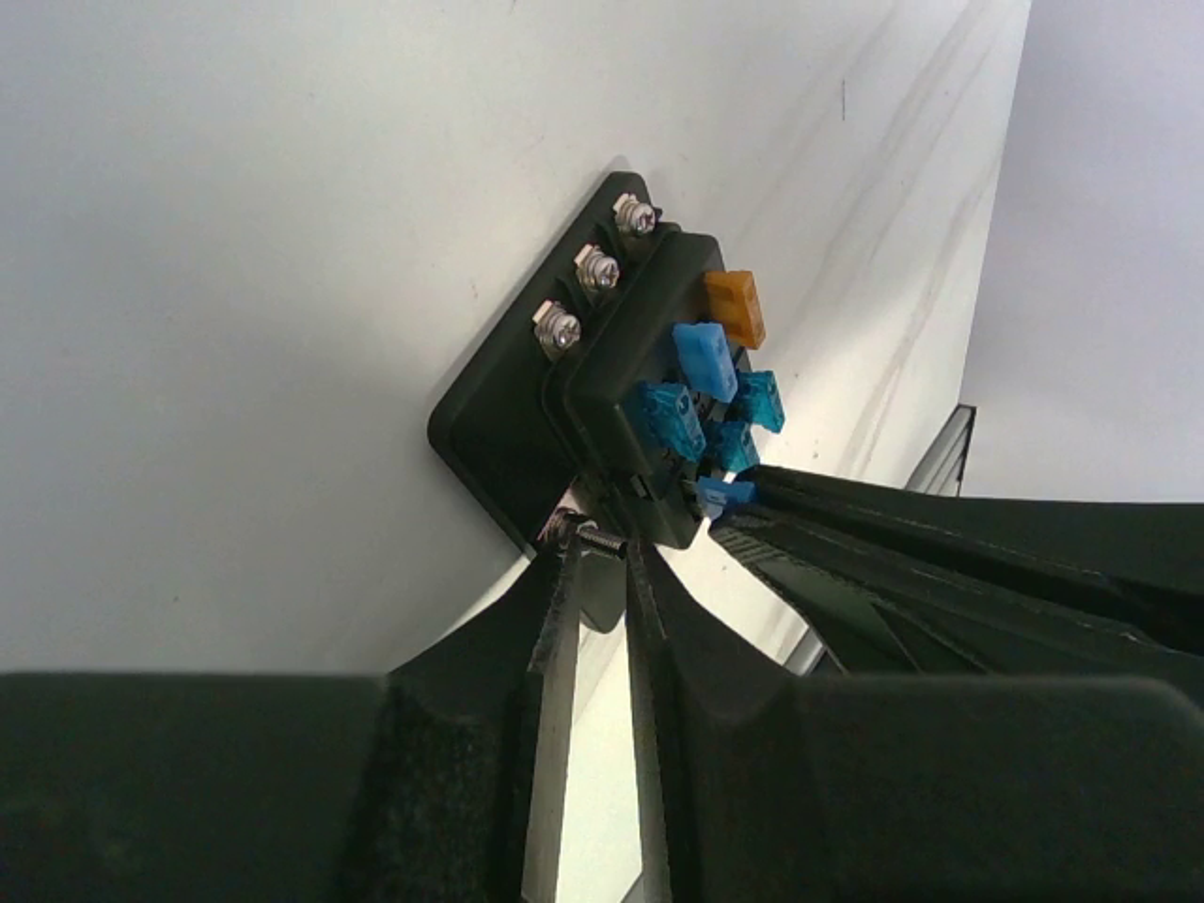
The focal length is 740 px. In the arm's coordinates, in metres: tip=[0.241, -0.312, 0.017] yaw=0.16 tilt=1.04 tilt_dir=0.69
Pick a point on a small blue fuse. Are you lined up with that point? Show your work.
Small blue fuse: at (759, 403)
Spot straight below the gripper: (548, 534)
Gap right in the picture ≈ 0.040 m
Gap up in the picture ≈ 0.022 m
Picture right, in the arm's axes = (cos(yaw), sin(yaw)) = (cos(0.16), sin(0.16)) = (0.987, 0.159)
Picture up, in the arm's axes = (-sin(yaw), cos(yaw)) = (-0.159, 0.987)
Move = gap right × picture right + gap up × picture up = 0.040 × (0.987, 0.159) + 0.022 × (-0.159, 0.987) = (0.036, 0.028) m
Goal = tip + move = (0.241, -0.312) + (0.036, 0.028) = (0.277, -0.284) m
Length of the move = √(0.036² + 0.028²) = 0.046 m
Lined up (within 0.02 m)? 0.046 ≥ 0.02, so no
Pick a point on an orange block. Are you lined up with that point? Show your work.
Orange block: at (734, 300)
Spot straight below the gripper: (548, 534)
Gap right in the picture ≈ 0.031 m
Gap up in the picture ≈ 0.046 m
Picture right, in the arm's axes = (cos(yaw), sin(yaw)) = (cos(0.16), sin(0.16)) = (0.987, 0.159)
Picture up, in the arm's axes = (-sin(yaw), cos(yaw)) = (-0.159, 0.987)
Move = gap right × picture right + gap up × picture up = 0.031 × (0.987, 0.159) + 0.046 × (-0.159, 0.987) = (0.023, 0.050) m
Goal = tip + move = (0.241, -0.312) + (0.023, 0.050) = (0.264, -0.262) m
Length of the move = √(0.023² + 0.050²) = 0.055 m
Lined up (within 0.02 m)? 0.055 ≥ 0.02, so no
